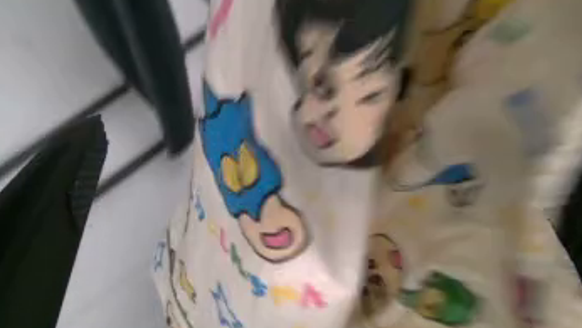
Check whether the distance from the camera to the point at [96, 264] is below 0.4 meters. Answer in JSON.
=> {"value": false}
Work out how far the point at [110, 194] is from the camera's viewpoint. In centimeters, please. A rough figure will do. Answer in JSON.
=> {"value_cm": 92}
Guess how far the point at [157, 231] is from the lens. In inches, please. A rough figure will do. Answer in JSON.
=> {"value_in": 36}
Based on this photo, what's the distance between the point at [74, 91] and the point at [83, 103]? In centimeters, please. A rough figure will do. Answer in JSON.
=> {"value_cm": 3}
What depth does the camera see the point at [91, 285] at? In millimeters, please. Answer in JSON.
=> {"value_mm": 870}
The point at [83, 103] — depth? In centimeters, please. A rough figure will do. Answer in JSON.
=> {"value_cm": 100}
